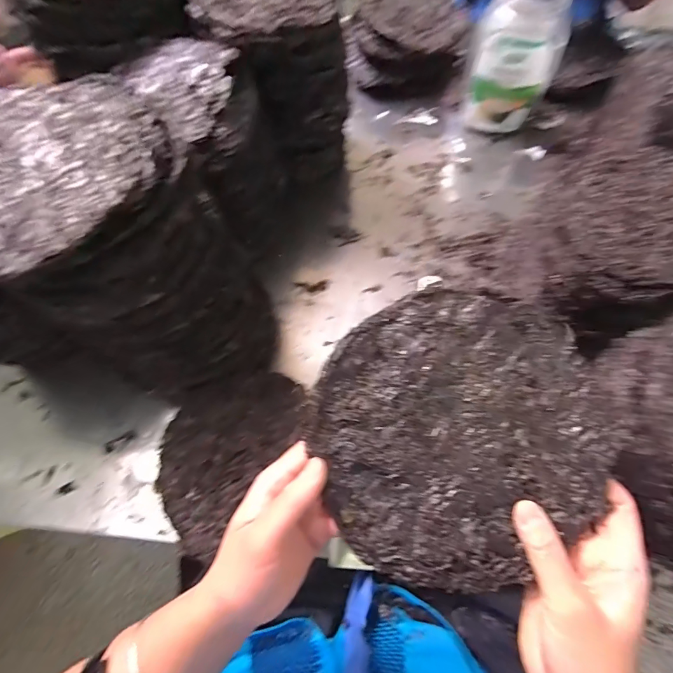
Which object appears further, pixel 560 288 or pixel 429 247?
pixel 429 247

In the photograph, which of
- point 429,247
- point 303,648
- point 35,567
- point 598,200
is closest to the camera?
point 303,648

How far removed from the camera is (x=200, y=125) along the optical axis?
464 millimetres

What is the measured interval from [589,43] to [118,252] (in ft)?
3.142

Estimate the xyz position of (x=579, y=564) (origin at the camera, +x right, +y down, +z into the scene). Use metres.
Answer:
(0.159, 0.149, 0.244)

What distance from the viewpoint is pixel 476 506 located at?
0.255 m

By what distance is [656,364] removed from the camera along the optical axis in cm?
31.8

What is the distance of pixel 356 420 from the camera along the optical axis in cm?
26.0

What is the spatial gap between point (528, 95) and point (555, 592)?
772 millimetres

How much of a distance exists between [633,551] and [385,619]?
0.301 m

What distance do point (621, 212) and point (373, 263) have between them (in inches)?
13.50

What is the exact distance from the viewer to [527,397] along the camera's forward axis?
0.838 ft

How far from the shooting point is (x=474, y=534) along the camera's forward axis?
252 millimetres

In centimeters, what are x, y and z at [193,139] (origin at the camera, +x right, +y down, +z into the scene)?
(-16.5, -22.8, 46.0)

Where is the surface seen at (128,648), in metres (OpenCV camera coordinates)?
(-0.142, 0.213, 0.265)

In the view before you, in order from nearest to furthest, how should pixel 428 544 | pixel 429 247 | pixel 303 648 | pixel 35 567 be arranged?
pixel 428 544 < pixel 303 648 < pixel 429 247 < pixel 35 567

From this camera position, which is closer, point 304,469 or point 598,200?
point 304,469

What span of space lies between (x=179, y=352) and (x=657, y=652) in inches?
49.43

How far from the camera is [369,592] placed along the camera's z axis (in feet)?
1.430

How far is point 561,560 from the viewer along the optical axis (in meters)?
0.226

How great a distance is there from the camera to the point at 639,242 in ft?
1.356

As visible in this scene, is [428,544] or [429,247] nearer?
[428,544]

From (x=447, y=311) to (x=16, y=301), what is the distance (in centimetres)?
47.3
